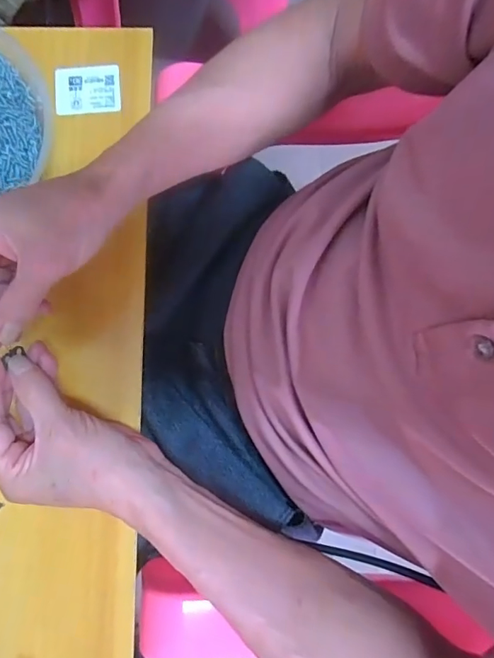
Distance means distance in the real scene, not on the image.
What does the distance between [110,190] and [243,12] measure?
0.736 m

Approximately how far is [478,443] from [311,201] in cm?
21.2

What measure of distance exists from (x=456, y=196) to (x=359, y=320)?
85 millimetres

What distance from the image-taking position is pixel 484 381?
0.750 feet

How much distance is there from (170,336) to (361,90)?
0.262m

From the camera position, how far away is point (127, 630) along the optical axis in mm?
320

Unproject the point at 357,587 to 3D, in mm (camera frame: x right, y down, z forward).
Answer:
(63, 165, 307)

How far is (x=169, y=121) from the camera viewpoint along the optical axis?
0.298 metres

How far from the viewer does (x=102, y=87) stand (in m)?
0.388

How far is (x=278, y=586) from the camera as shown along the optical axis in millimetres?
285

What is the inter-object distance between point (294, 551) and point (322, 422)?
8.9cm

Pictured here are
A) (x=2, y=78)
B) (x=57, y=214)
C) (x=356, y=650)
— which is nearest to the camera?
(x=57, y=214)

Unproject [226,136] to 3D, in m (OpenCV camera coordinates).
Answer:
(-0.022, -0.147, 0.340)

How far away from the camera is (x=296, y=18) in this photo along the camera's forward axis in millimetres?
336

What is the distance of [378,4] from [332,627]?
14.97 inches

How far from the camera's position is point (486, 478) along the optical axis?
0.748 feet

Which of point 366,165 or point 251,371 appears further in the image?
point 366,165

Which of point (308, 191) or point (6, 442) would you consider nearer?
point (6, 442)

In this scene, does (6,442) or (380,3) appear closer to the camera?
(6,442)

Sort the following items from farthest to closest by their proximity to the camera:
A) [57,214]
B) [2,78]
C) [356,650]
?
[2,78], [356,650], [57,214]

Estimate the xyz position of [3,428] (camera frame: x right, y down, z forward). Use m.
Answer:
(-0.159, 0.064, 0.256)

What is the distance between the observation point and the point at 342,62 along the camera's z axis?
34.7 cm

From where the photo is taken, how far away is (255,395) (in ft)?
1.126
